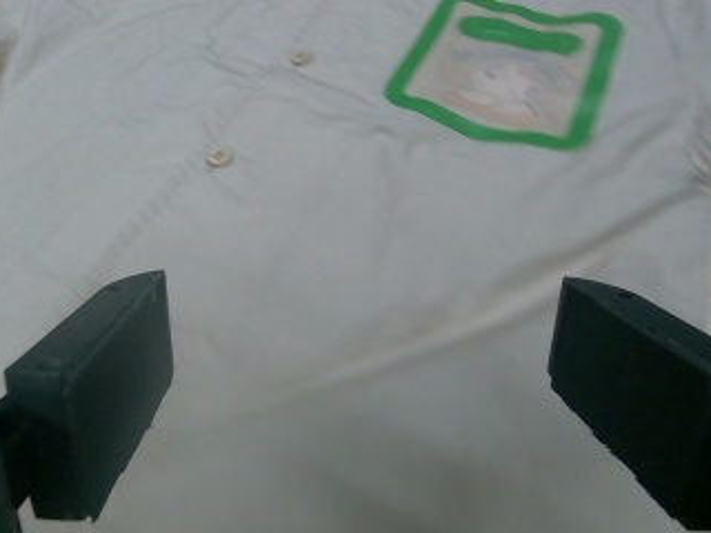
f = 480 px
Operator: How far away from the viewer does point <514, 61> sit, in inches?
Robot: From the viewpoint of this photo, point <514, 61> is 9.7 in away.
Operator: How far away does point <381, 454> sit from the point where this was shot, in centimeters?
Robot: Point <381, 454> has a depth from the camera of 15.0 cm.
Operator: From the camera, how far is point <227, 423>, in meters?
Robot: In camera coordinates, point <227, 423> has a depth of 0.153 m.
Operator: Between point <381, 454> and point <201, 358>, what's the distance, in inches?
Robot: The actual distance between point <381, 454> and point <201, 358> is close to 2.7 in.
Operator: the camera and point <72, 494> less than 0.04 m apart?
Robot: no
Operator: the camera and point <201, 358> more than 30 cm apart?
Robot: no
